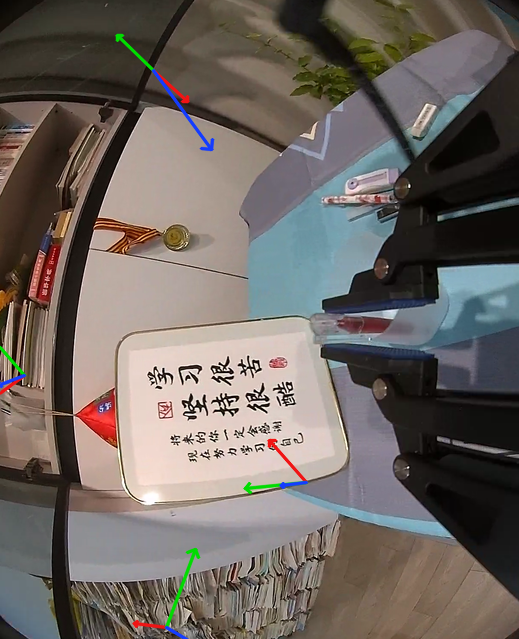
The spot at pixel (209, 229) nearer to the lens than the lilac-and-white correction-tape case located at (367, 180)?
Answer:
No
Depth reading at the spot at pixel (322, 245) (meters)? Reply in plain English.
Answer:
Depth: 0.327 metres.
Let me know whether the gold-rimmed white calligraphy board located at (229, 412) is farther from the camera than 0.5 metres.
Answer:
No
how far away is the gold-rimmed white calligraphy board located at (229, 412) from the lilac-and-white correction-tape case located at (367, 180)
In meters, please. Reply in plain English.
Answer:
That's roughly 0.300 metres.
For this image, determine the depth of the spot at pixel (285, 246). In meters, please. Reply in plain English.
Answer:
It's roughly 0.396 metres from the lens.
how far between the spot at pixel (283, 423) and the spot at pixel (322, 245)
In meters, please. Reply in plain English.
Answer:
My estimate is 0.224 metres.
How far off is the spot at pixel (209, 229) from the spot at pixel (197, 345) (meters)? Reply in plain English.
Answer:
Looks like 0.439 metres.
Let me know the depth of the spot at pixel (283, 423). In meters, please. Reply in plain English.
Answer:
0.256 metres, roughly.
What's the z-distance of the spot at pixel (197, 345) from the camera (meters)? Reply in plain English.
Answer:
Close to 0.286 metres.
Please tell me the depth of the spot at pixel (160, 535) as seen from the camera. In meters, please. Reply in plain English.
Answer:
That's 0.386 metres.
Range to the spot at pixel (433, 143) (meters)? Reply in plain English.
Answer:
The camera is 0.048 metres from the spot at pixel (433, 143).
